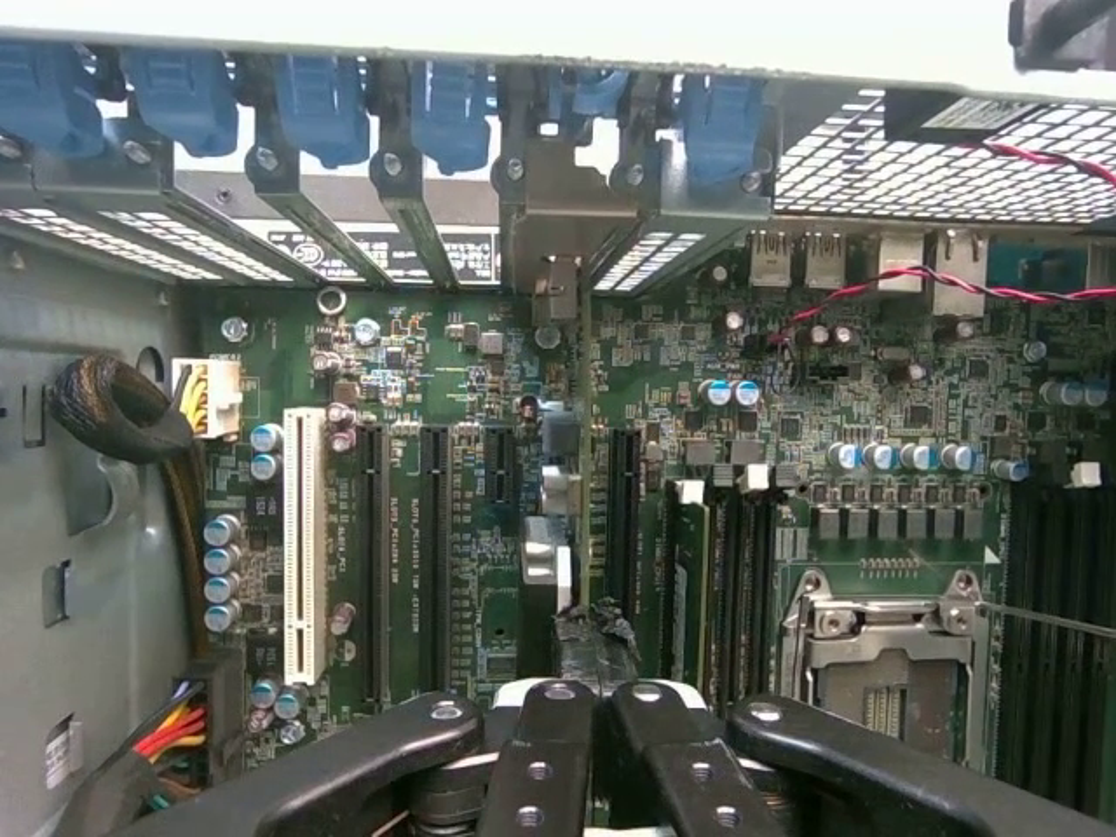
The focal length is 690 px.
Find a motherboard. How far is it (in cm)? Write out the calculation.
Position in the image: (780, 492)
Opposite edges: (208, 498), (1010, 506)
Size in the image = √((1010 - 208)² + (506 - 498)²) = 802 px
Actual size ≈ 27.3 cm
Depth = focal length × actual size / size in the image = 690 × 27.3 / 802 = 23.5 cm
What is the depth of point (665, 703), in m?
0.109
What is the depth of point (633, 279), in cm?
19.2
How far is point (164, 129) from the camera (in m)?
0.103
